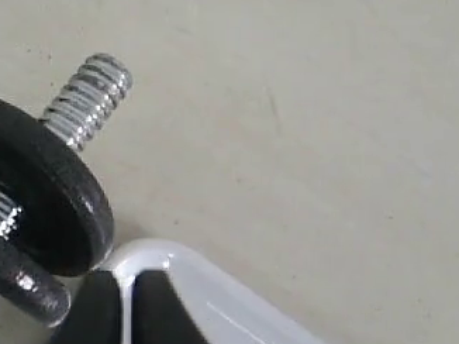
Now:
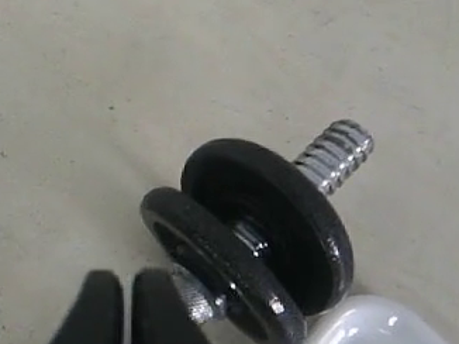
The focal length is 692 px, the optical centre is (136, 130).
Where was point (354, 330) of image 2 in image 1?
[131, 278]
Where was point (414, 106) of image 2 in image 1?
[181, 29]
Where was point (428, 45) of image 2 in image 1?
out of view
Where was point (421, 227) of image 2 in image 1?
[196, 156]
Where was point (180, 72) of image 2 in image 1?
out of view
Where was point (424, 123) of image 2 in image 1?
[192, 46]
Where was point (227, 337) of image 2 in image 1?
out of view
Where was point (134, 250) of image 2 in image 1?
out of view
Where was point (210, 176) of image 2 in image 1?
out of view
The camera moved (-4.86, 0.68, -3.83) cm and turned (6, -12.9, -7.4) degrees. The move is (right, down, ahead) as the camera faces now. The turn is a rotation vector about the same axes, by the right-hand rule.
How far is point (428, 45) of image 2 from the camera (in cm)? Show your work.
Same point in image 1: out of view, so can't triangulate
Depth by eye: about 43.3 cm
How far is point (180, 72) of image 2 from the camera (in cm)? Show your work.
Same point in image 1: out of view, so can't triangulate
Depth by eye: about 41.6 cm
